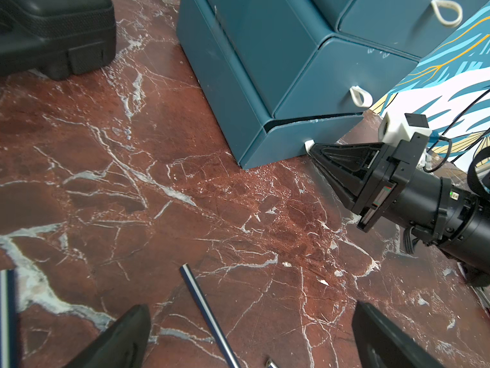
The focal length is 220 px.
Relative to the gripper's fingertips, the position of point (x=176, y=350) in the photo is lower.
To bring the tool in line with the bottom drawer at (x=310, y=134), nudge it right.
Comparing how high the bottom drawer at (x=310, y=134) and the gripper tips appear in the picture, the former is higher.
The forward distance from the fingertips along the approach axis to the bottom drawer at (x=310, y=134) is 198 mm.
